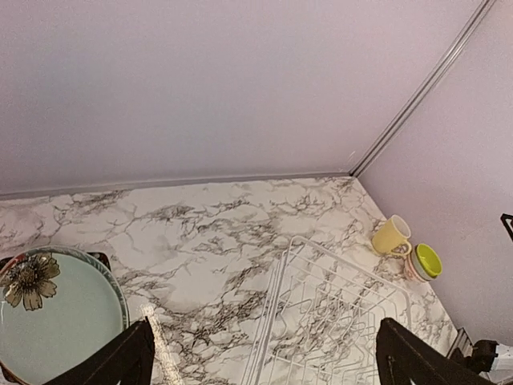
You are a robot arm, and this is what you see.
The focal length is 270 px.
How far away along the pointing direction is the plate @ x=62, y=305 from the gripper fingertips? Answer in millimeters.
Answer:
around 138 mm
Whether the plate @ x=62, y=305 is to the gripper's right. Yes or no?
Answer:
no
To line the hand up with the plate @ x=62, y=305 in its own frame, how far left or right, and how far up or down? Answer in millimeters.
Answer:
left 282 mm, down 171 mm
